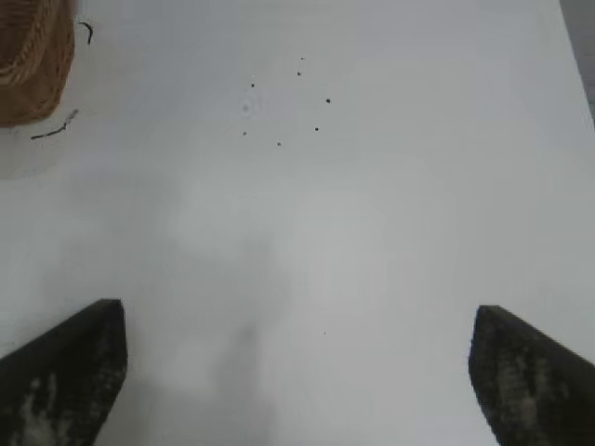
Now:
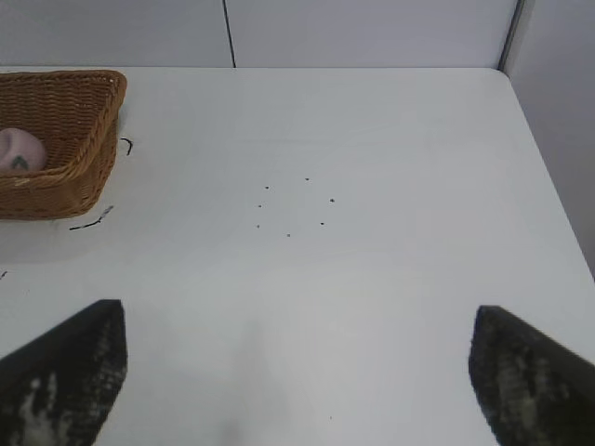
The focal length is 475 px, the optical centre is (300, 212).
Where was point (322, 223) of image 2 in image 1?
[316, 128]
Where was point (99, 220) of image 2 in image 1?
[63, 127]
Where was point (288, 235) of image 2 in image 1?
[279, 144]
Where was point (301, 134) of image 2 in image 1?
[292, 14]
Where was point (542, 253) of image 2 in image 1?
[561, 160]
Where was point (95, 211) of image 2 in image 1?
[57, 116]
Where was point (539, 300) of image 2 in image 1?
[554, 215]
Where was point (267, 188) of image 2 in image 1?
[253, 86]
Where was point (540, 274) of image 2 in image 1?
[557, 185]
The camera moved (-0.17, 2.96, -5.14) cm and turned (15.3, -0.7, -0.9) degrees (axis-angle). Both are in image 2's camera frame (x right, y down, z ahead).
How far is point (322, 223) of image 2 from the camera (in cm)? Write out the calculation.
Same point in image 1: (316, 128)
Lens distortion: small
Corrected for the turn = (316, 128) rotated by (-15.3, 0.7, 0.9) degrees = (322, 256)
Parallax in y = 256 − 223 = 33 px
Pixels from centre = 256 − 212 = 44 px
Depth = (focal length × move down − pixels from centre × move ahead) / parallax = (475 × 2.96 − 44 × (-5.14)) / 33 = (1406 − (-226.16)) / 33 = 1632.16 / 33 = 49.5 cm
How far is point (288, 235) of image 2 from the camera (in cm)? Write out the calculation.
Same point in image 1: (279, 144)
Lens distortion: small
Corrected for the turn = (279, 144) rotated by (-15.3, 0.7, 0.9) degrees = (285, 271)
Parallax in y = 271 − 235 = 36 px
Pixels from centre = 271 − 212 = 59 px
Depth = (focal length × move down − pixels from centre × move ahead) / parallax = (475 × 2.96 − 59 × (-5.14)) / 36 = (1406 − (-303.26)) / 36 = 1709.26 / 36 = 47.5 cm
